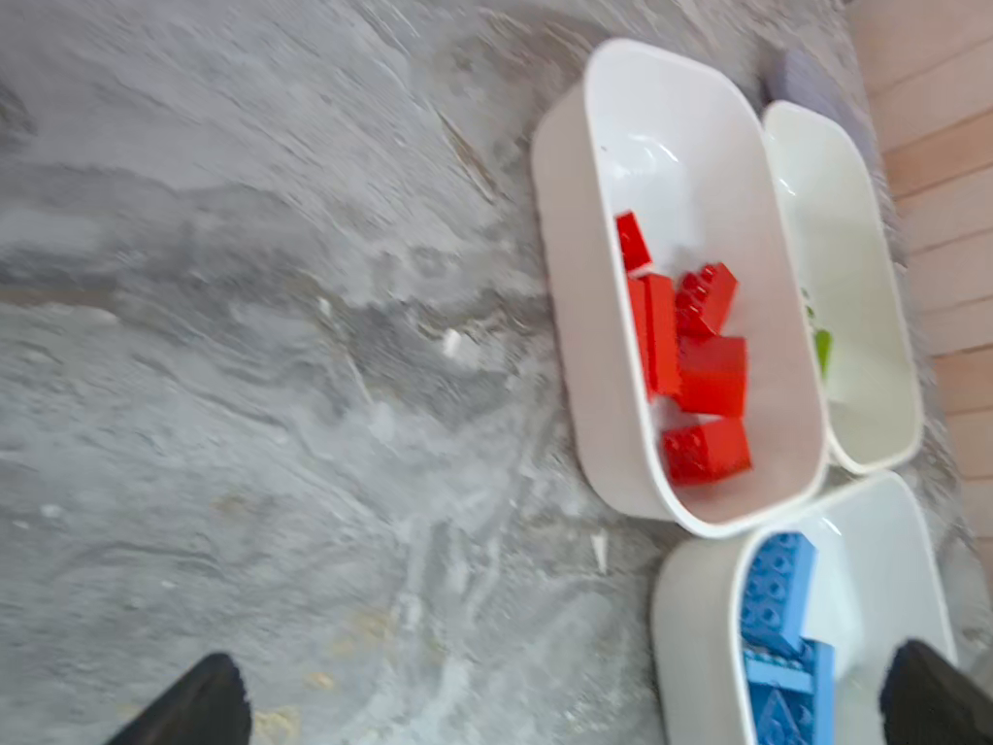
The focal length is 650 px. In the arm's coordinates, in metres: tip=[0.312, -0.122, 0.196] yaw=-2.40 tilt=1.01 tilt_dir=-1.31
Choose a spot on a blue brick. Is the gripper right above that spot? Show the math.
Blue brick: at (810, 708)
Where the gripper would land: (243, 637)
Error right in the picture ≈ 0.319 m
Error up in the picture ≈ -0.047 m
Picture right, in the arm's axes = (cos(yaw), sin(yaw)) = (cos(-2.40), sin(-2.40)) = (-0.737, -0.675)
Picture up, in the arm's axes = (-sin(yaw), cos(yaw)) = (0.675, -0.737)
Move = error right × picture right + error up × picture up = 0.319 × (-0.737, -0.675) + (-0.047) × (0.675, -0.737) = (-0.267, -0.181) m
Target = tip + move = (0.312, -0.122) + (-0.267, -0.181) = (0.045, -0.303) m
Distance to move = √((-0.267)² + (-0.181)²) = 0.323 m
Lined up (within 0.02 m)? 0.323 ≥ 0.02, so no
